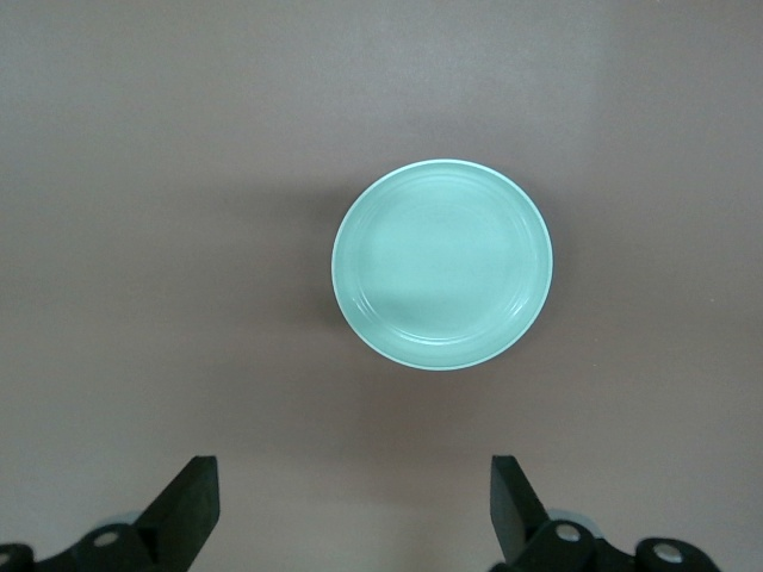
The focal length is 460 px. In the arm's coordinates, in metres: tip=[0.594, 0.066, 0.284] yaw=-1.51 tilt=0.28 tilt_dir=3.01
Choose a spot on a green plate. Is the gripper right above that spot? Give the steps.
Green plate: pixel (441, 262)
Going straight down, the gripper lands at: (390, 247)
Offset right in the image ~ 0.048 m
Offset up in the image ~ -0.015 m
Image right, in the arm's axes = (cos(yaw), sin(yaw)) = (cos(-1.51), sin(-1.51)) = (0.061, -0.998)
Image up, in the arm's axes = (-sin(yaw), cos(yaw)) = (0.998, 0.061)
Move = offset right * image right + offset up * image up = 0.048 * (0.061, -0.998) + (-0.015) * (0.998, 0.061) = (-0.012, -0.049) m
Goal = tip + move = (0.594, 0.066) + (-0.012, -0.049) = (0.582, 0.017) m
Length of the move = sqrt((-0.012)**2 + (-0.049)**2) = 0.050 m
Lined up (within 0.02 m)? 0.050 >= 0.02, so no
